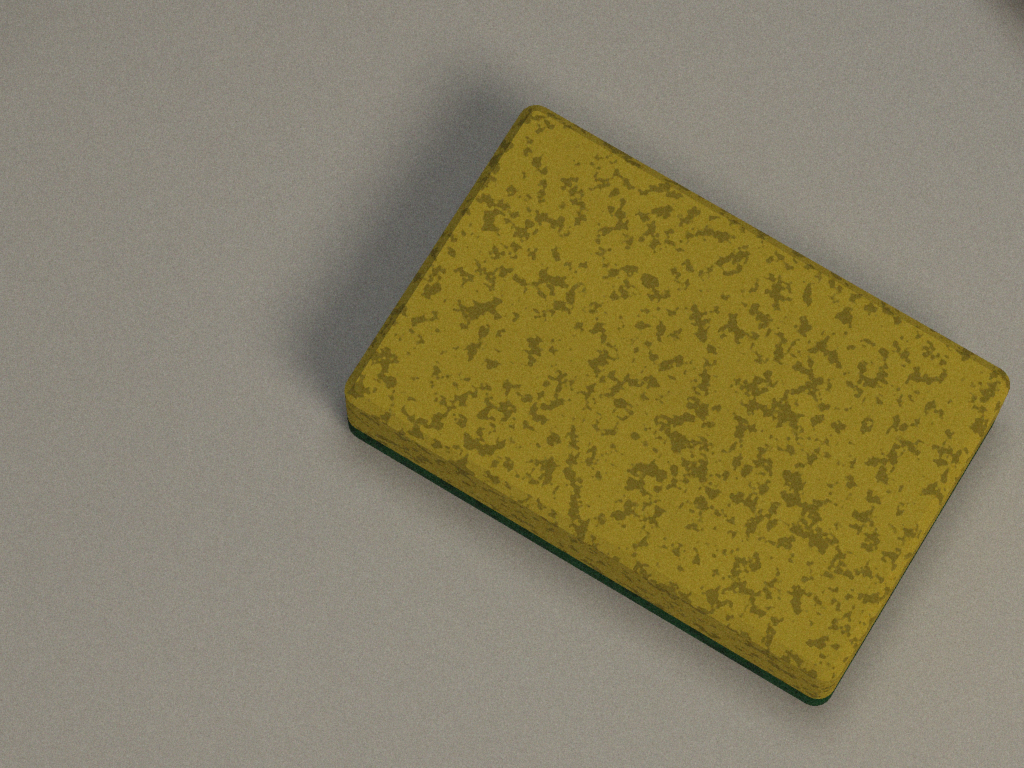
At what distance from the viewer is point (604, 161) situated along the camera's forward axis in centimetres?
78.5

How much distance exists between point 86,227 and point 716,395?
140mm

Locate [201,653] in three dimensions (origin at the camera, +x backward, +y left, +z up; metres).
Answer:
(-0.783, 0.063, -0.055)

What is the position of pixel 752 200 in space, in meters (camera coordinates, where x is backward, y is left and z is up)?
(-0.812, -0.051, 0.039)

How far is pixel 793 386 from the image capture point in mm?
772

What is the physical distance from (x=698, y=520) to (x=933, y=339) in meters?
0.061

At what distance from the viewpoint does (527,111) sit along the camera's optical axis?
789 millimetres

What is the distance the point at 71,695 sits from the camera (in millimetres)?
780

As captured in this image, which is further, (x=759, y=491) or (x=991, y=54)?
(x=991, y=54)

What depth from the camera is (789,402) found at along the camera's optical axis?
0.771 meters

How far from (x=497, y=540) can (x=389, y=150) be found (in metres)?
0.088

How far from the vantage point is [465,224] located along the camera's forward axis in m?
0.781

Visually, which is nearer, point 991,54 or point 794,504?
point 794,504

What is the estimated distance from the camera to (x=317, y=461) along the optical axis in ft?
2.607

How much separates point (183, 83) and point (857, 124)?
0.143m

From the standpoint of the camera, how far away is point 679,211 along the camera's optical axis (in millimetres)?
782
